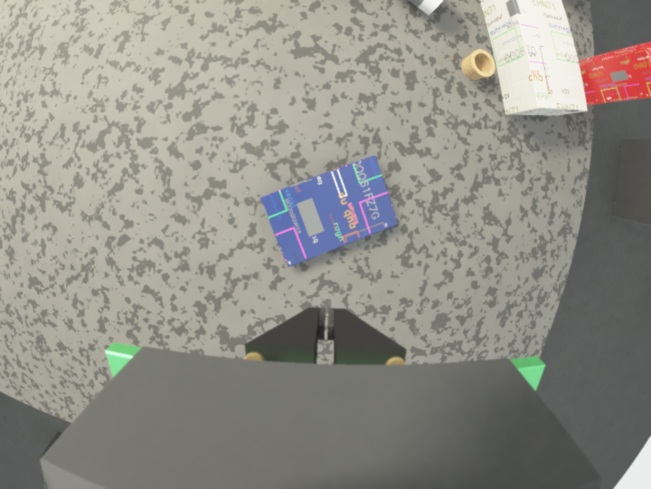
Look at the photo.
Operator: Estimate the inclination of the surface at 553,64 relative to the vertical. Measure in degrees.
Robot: 90
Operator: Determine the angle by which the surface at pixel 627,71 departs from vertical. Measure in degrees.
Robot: 0
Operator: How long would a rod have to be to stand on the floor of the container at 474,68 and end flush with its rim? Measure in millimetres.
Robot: 19
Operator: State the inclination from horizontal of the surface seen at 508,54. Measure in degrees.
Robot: 90
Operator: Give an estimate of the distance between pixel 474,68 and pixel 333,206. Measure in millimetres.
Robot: 220
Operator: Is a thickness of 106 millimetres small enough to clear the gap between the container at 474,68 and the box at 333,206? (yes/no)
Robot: yes
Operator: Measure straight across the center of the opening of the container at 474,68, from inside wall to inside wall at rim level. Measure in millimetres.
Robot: 24
